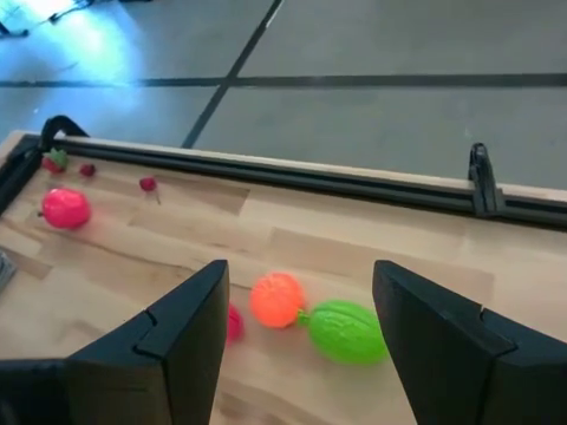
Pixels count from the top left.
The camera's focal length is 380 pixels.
Prompt: Tell me how far into the scene point (532, 50) sits, measured from the camera. Measure in m. Answer in JSON.
Response: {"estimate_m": 1.68}

Prompt: How far from the camera would you say point (311, 60) is? Measure in m. Answer in JSON.
Response: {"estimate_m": 2.12}

Prompt: Along the viewing direction, how far away is point (157, 25)? Measure in m. Answer in JSON.
Response: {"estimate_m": 3.02}

Prompt: I'd like the distance from the camera to point (370, 57). Measure in m. Answer in JSON.
Response: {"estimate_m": 1.98}

Prompt: Please report the distance between the lens and point (124, 73). Measure in m. Answer in JSON.
Response: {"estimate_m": 2.75}

